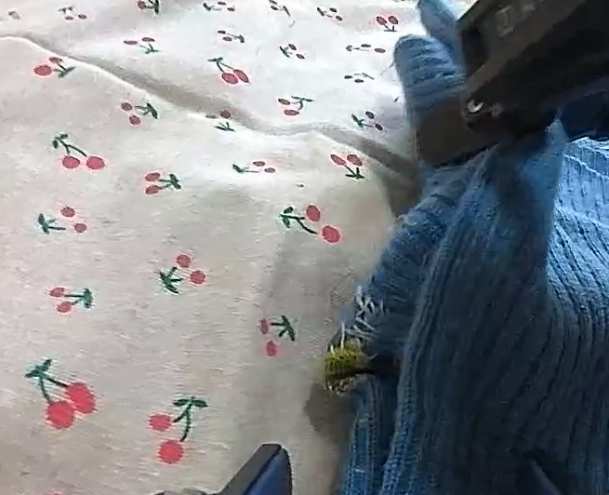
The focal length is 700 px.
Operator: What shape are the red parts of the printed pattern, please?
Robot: Round
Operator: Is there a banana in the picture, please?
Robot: No, there isn't.
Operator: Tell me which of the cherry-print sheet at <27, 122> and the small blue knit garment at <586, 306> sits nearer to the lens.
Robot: the small blue knit garment
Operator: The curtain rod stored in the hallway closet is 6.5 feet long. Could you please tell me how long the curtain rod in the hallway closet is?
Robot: The curtain rod is 6.5 feet long.
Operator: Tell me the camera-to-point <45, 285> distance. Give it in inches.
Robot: ~6.8 inches
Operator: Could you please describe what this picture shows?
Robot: A blue ribbed knit item with a small patch of yellow-green and white stitching lies on a pale cloth printed with red cherries and green leaves, with dark gripper parts at the edges of the view.
